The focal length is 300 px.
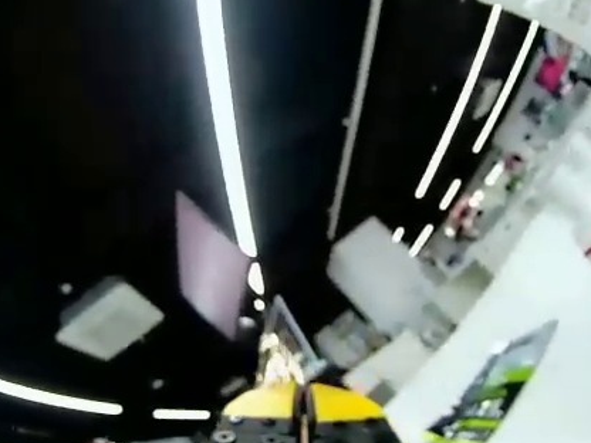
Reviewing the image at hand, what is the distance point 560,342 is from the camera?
170 mm

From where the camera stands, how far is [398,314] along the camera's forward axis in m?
3.957

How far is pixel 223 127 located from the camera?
204.3 centimetres

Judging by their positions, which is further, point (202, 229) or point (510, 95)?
point (510, 95)

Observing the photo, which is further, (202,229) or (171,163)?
(171,163)

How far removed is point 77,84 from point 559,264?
225.0 cm

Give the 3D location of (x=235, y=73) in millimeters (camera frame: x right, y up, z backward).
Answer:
(-483, 1191, -2176)

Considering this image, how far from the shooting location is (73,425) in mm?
2460

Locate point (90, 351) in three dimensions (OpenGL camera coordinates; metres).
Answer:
(-2.130, -1.255, -2.361)

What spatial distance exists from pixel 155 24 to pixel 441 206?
4.690 m

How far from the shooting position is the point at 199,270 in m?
1.111

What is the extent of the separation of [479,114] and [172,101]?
4.644m

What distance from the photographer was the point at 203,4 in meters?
1.308

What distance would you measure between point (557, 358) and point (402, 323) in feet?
13.583

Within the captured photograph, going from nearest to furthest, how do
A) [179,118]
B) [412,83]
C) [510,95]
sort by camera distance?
1. [179,118]
2. [412,83]
3. [510,95]

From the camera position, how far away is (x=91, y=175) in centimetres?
183.3

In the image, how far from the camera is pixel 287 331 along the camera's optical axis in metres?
0.913
